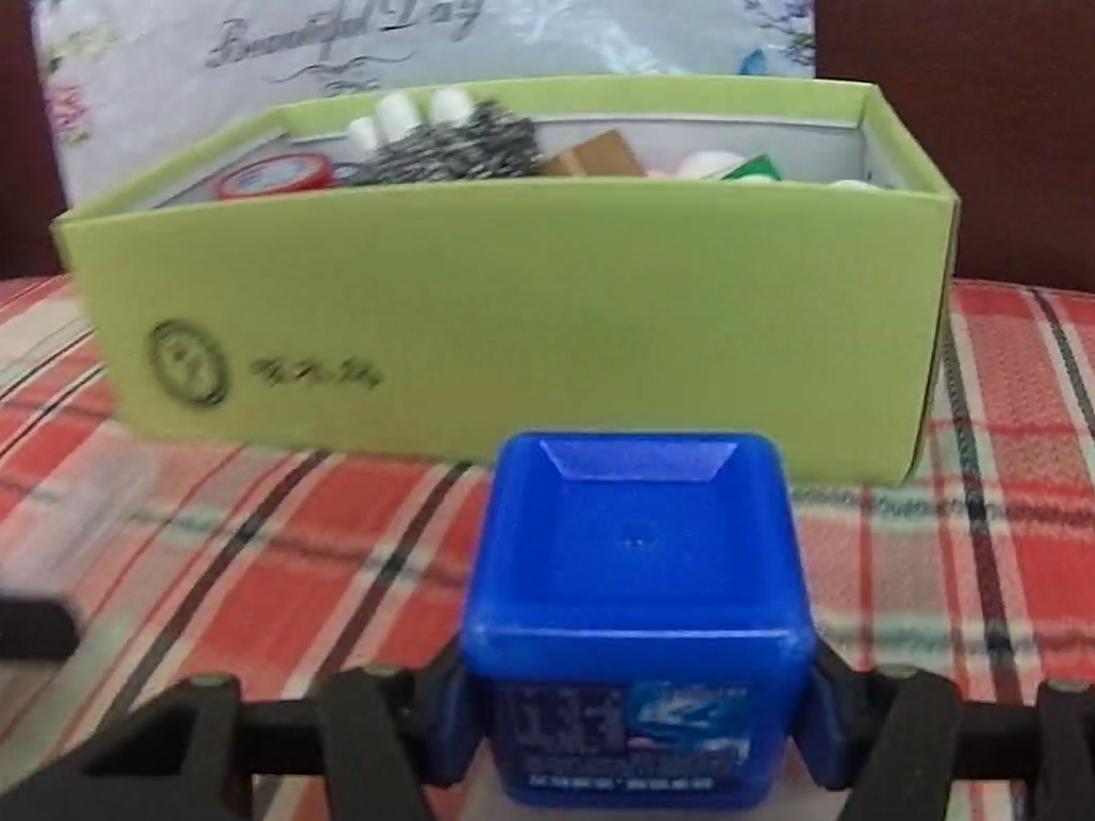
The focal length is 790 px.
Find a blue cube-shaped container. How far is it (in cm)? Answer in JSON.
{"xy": [633, 574], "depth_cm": 11.4}
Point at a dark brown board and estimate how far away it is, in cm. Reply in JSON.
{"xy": [1006, 21], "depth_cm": 29.6}
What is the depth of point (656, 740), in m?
0.108
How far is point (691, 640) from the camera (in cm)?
10.0
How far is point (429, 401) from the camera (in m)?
0.228
